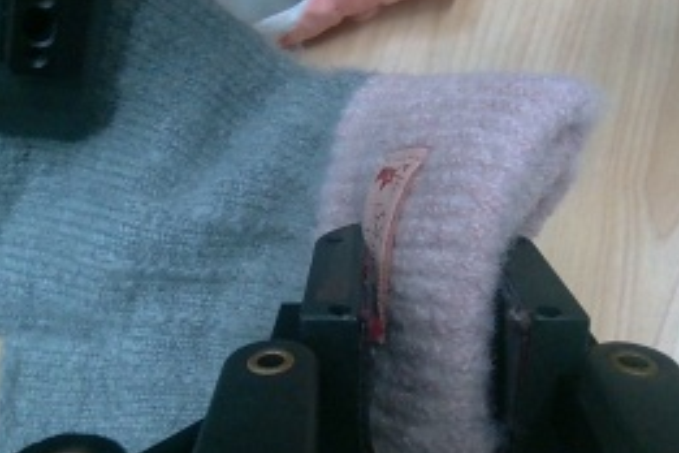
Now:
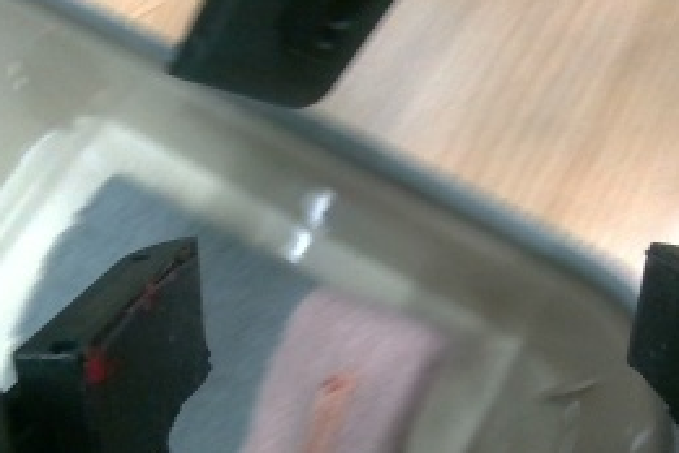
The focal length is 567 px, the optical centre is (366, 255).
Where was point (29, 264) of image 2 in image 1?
out of view
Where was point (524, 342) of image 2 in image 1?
out of view
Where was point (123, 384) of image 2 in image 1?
on the gripper
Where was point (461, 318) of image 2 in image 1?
out of view
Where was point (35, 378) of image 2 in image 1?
on the gripper
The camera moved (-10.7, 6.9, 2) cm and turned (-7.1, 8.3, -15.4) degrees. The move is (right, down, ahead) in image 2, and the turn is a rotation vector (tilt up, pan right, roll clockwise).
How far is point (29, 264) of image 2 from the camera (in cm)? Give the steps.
Same point in image 1: out of view, so can't triangulate
Depth ≈ 23.5 cm
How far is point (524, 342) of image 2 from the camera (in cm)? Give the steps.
Same point in image 1: out of view, so can't triangulate
Depth ≈ 20.4 cm
